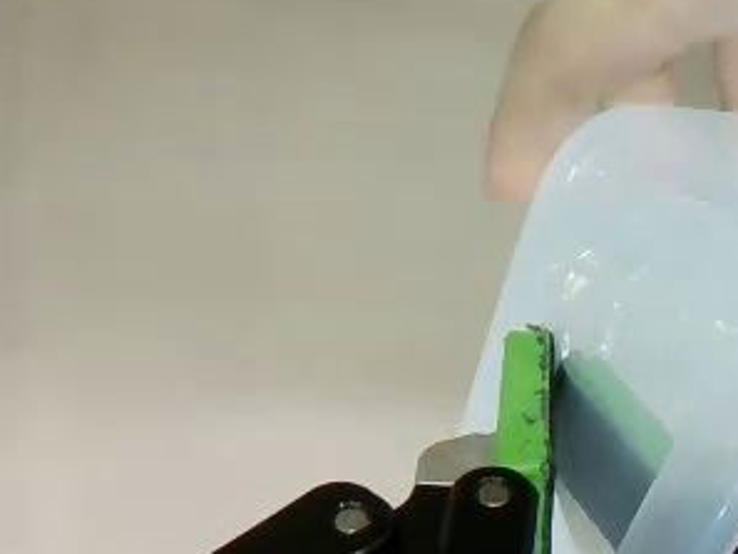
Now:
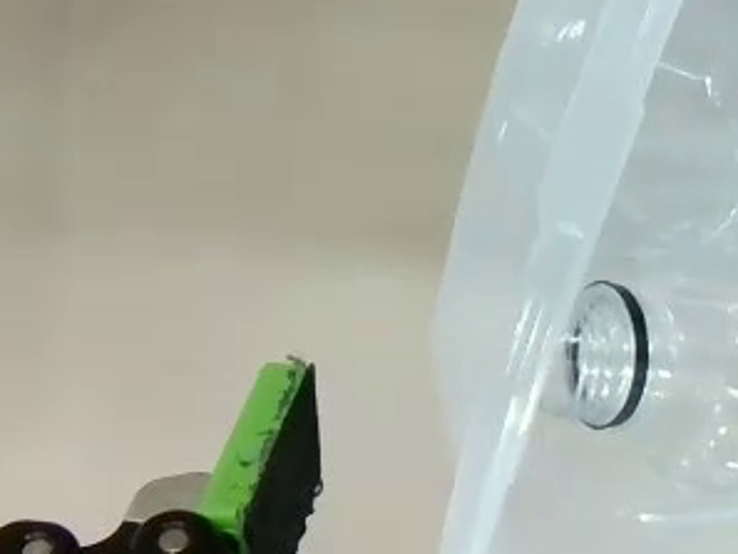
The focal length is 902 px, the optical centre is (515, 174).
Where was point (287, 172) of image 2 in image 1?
[252, 275]
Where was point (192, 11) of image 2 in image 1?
[143, 119]
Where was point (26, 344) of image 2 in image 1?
[1, 454]
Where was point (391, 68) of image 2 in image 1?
[354, 163]
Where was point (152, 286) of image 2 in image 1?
[124, 394]
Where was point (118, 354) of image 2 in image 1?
[94, 459]
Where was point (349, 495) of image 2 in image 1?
out of view
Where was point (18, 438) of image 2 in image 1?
[2, 542]
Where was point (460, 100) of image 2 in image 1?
[428, 190]
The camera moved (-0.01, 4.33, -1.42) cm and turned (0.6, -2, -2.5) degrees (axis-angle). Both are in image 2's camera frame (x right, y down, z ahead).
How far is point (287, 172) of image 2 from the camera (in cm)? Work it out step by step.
Match in image 1: (252, 275)
Lens distortion: too large to triangulate
Depth by eye: about 39.2 cm
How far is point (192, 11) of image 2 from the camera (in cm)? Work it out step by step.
Match in image 1: (143, 119)
Lens distortion: too large to triangulate
Depth by eye: about 35.3 cm
